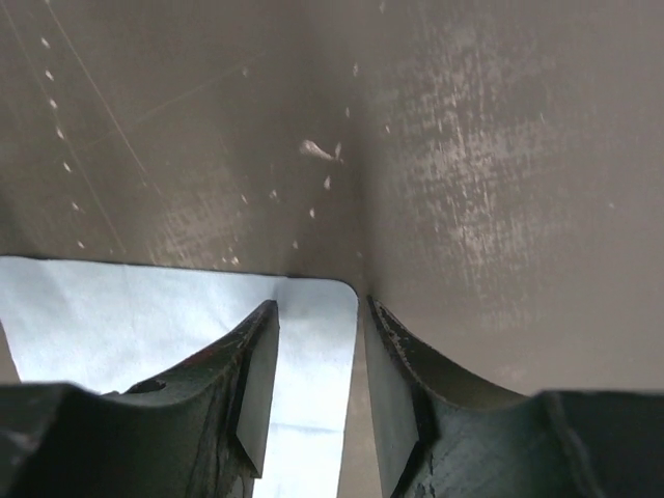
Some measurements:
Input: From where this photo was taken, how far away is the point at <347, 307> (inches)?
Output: Approx. 6.0 in.
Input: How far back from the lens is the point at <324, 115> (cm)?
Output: Approx. 12.4 cm.
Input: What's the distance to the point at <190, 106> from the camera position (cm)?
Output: Approx. 12.4 cm.
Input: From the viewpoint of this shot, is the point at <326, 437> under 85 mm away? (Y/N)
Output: N.
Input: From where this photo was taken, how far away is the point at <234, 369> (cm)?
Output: Approx. 8.5 cm.
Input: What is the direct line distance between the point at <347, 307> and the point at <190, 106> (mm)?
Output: Approx. 86 mm.
